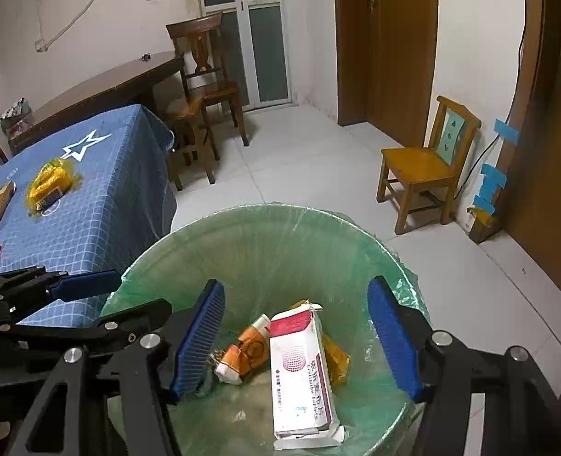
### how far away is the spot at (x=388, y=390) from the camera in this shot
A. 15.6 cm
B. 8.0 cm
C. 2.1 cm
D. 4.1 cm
A

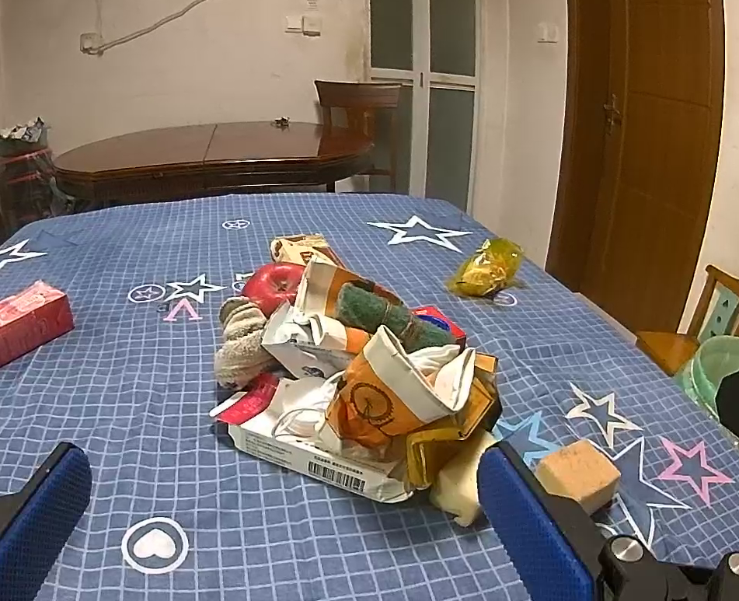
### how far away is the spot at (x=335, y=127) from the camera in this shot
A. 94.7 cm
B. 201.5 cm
B

